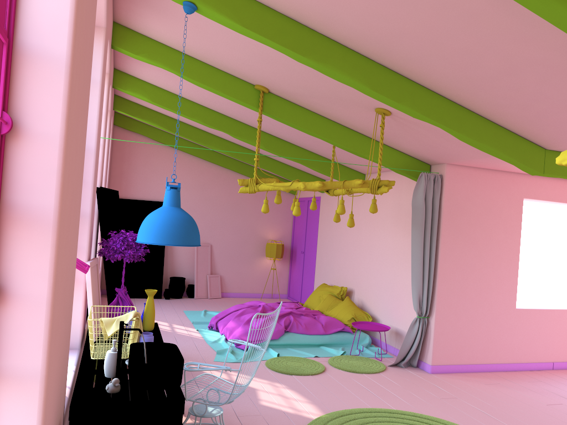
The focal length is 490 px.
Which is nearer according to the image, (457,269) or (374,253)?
(457,269)

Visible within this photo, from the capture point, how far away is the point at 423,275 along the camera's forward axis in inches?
270

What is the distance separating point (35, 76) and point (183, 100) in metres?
6.36

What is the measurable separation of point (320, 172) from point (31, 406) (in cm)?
736

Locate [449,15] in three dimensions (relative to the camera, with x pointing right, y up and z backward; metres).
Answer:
(1.18, 1.45, -3.51)

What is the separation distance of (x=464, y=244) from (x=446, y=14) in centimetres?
415

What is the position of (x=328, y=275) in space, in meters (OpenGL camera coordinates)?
(0.93, -1.21, -10.28)

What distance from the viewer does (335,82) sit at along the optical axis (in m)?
5.34

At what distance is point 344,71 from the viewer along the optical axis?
4460mm

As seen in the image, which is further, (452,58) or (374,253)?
(374,253)

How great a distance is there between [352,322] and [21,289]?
251 inches

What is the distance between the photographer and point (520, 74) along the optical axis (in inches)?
156

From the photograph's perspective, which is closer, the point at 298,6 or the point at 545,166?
the point at 298,6

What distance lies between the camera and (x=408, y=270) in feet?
24.6

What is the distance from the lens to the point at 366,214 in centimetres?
891

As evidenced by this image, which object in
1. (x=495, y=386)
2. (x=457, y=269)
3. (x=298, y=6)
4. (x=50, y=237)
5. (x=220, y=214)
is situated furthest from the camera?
(x=220, y=214)

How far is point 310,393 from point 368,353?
2.20m

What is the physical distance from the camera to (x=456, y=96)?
4.72 m

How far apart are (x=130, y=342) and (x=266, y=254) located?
26.8 feet

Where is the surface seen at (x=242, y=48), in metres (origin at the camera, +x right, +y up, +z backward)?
(-0.44, 1.82, -5.28)

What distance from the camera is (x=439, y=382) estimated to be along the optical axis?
6.45m

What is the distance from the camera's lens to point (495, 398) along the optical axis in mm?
5986

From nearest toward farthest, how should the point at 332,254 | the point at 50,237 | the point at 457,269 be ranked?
the point at 50,237
the point at 457,269
the point at 332,254
